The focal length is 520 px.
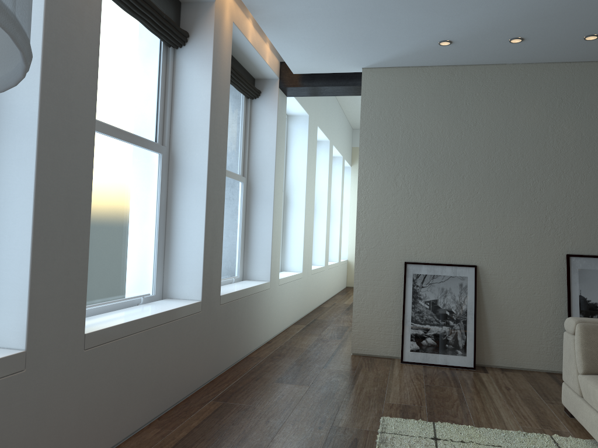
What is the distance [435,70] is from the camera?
5.28 m

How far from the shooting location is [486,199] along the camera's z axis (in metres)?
5.13

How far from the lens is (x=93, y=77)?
253cm

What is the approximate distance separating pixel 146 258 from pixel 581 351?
3.06 m

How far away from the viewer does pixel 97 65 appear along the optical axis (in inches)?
101

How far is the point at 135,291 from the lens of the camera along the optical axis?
3.64m

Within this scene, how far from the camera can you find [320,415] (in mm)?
3493

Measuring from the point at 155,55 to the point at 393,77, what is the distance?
256 centimetres

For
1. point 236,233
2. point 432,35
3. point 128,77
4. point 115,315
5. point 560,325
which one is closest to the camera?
point 115,315

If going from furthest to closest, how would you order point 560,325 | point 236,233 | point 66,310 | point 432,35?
1. point 236,233
2. point 560,325
3. point 432,35
4. point 66,310

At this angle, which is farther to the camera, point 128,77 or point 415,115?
point 415,115

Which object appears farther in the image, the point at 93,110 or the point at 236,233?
the point at 236,233

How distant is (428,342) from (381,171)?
1777 mm

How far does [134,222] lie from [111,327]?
3.31 feet

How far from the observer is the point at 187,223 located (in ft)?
13.1

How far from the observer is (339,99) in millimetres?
10248

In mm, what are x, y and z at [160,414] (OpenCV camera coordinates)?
(-903, 1247, 3387)

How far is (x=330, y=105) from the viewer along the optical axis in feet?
31.3

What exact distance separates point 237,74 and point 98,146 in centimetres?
235

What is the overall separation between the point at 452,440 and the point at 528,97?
3.48m

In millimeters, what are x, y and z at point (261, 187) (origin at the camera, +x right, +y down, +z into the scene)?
(-431, -418, 5927)

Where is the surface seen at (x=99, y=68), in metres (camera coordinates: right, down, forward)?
(-1.23, -0.96, 3.20)
